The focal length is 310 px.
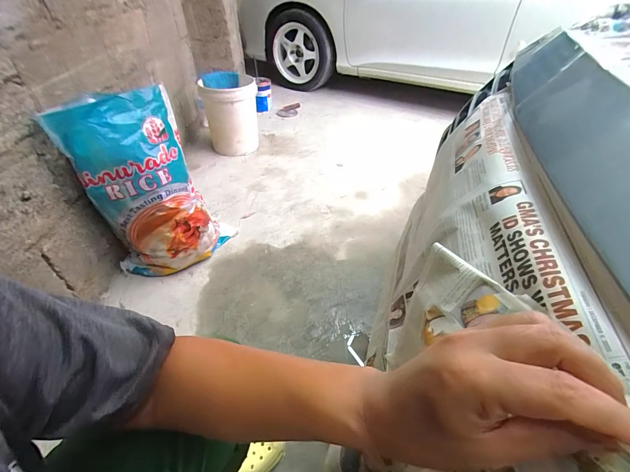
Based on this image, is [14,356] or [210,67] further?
[210,67]

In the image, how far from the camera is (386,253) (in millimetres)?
1263

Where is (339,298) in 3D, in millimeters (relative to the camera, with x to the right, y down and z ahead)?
(88, 220, 1102)

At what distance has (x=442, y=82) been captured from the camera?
2.217 m

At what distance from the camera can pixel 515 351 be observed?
0.166 metres

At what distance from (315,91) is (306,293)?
2117 millimetres

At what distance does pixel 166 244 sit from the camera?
1066 mm

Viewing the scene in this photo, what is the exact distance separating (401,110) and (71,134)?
231.4 cm

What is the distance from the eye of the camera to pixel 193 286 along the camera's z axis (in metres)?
1.135

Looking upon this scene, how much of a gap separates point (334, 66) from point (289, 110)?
52.4cm

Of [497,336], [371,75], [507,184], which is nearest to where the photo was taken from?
[497,336]

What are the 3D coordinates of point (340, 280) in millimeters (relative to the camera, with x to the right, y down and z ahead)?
(93, 163, 1153)

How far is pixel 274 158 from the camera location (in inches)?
71.05

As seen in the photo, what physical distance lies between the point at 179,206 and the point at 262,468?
0.769 m

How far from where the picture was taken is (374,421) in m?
0.209

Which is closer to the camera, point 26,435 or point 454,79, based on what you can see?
point 26,435

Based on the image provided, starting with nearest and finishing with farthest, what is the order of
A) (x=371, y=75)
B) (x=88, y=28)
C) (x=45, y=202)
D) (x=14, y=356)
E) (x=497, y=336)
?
(x=497, y=336), (x=14, y=356), (x=45, y=202), (x=88, y=28), (x=371, y=75)

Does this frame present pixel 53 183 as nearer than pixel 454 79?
Yes

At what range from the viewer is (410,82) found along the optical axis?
7.849 feet

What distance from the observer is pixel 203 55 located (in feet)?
6.355

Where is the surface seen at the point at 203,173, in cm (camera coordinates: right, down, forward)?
(-59.9, -33.9, 168.4)

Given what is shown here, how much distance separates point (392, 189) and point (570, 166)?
4.255 ft

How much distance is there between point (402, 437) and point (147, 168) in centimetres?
96.4
